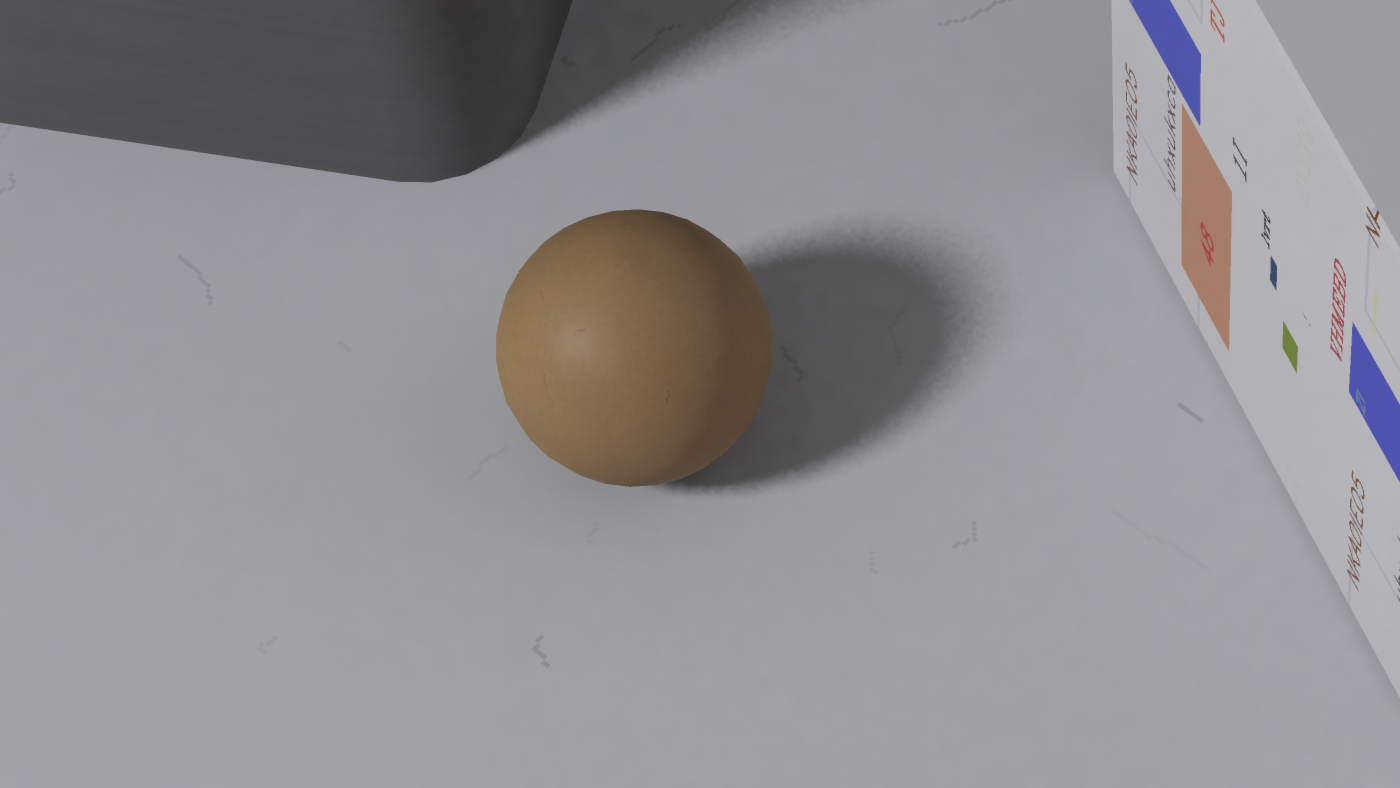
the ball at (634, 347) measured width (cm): 4.2
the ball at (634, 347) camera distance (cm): 72.6
